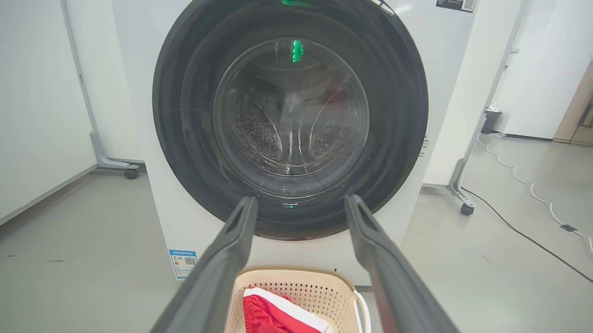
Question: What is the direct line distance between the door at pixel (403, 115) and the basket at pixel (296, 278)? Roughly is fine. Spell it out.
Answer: forty centimetres

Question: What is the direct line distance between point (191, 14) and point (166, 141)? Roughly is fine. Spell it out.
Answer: nineteen centimetres

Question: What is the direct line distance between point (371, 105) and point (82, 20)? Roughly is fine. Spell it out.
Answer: one hundred one centimetres

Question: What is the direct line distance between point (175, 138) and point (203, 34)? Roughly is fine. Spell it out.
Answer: seventeen centimetres

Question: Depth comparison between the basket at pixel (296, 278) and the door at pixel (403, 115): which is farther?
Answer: the basket

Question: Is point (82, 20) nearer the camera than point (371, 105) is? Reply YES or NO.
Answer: NO

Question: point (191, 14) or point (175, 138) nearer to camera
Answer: point (191, 14)

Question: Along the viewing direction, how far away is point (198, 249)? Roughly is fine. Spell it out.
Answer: fifty-three centimetres

